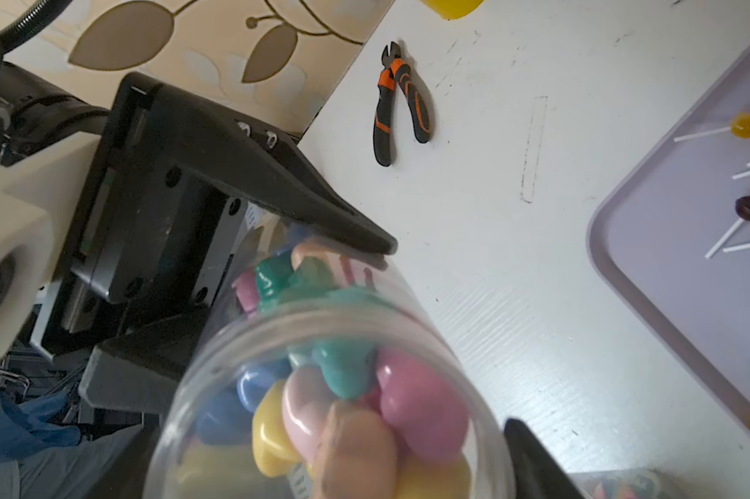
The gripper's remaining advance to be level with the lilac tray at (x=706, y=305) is 160 mm.
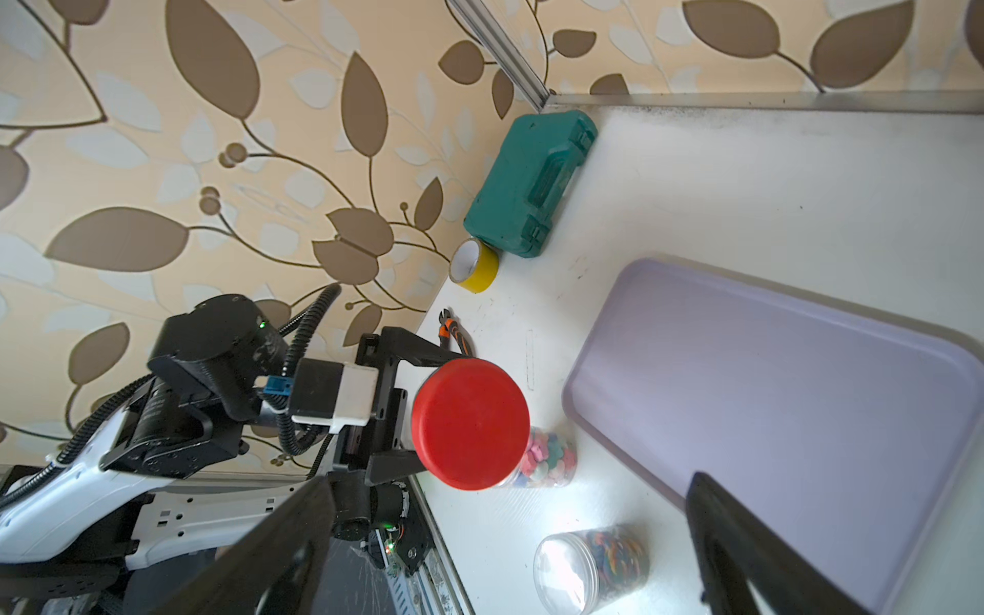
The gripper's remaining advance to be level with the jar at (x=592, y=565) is 100 mm.
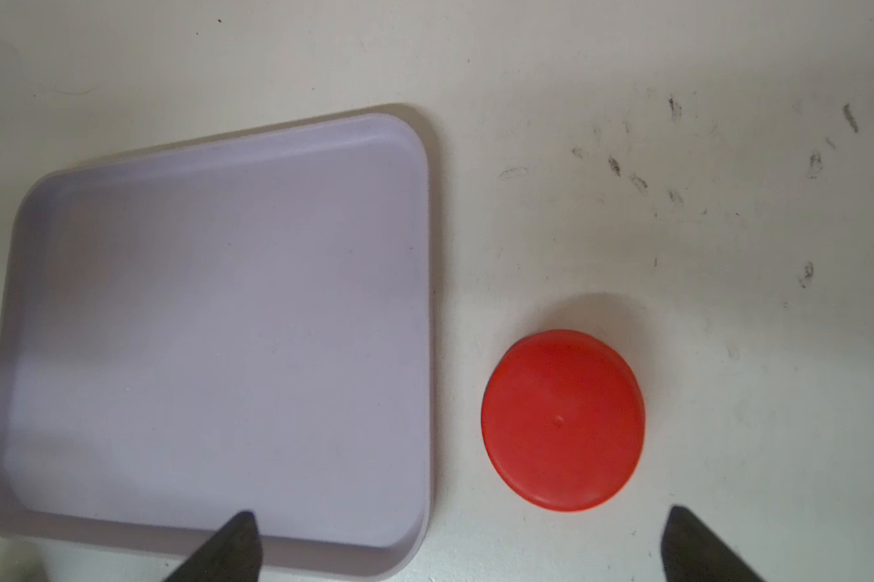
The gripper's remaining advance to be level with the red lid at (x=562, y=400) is 78 mm.
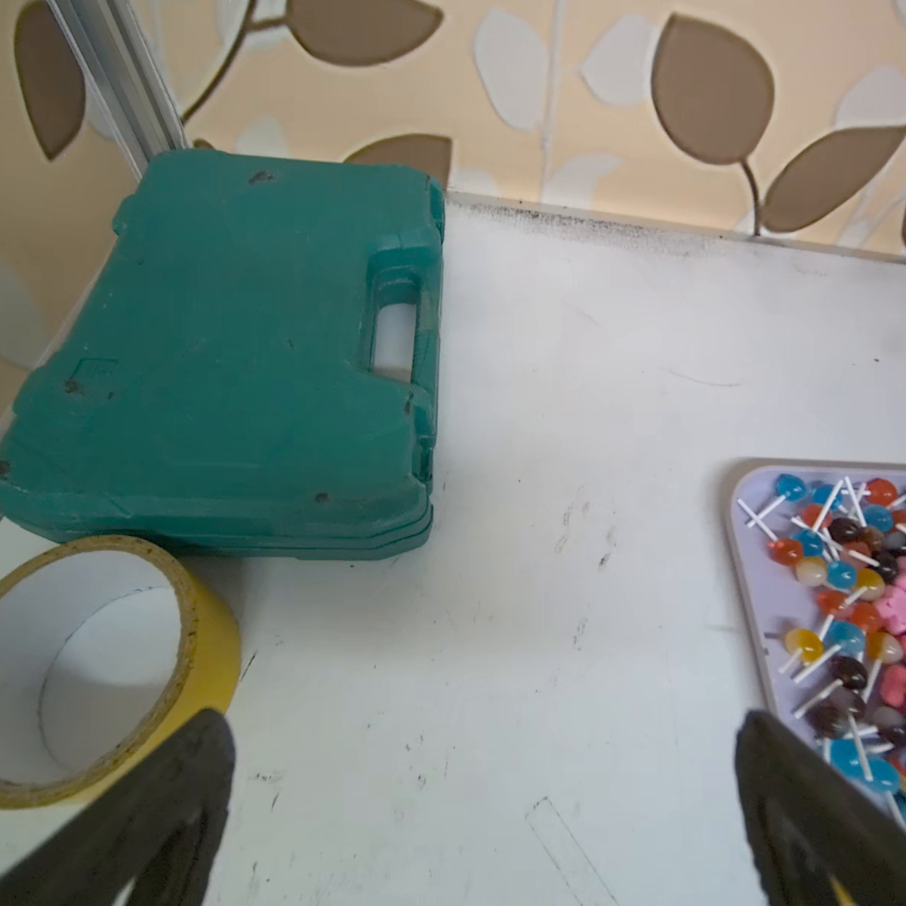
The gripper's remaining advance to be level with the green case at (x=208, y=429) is 149 mm.
